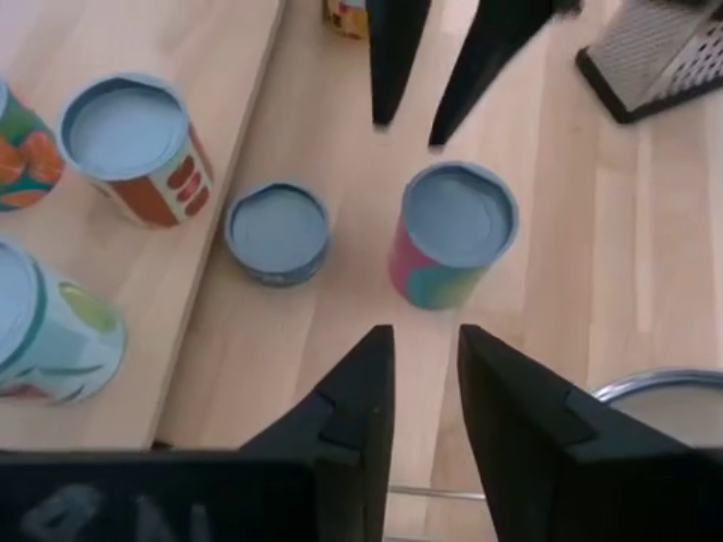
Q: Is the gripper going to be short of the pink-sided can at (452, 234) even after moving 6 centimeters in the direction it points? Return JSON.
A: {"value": true}
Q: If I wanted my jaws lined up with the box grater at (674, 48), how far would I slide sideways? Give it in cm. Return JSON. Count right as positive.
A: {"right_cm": 19.7}
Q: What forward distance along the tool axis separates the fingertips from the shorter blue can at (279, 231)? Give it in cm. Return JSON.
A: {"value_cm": 20.9}
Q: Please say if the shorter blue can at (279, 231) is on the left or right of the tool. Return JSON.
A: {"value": "left"}
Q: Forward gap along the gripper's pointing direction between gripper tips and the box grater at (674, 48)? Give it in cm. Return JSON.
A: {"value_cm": 28.2}
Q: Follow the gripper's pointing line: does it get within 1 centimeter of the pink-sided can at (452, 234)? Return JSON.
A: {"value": false}
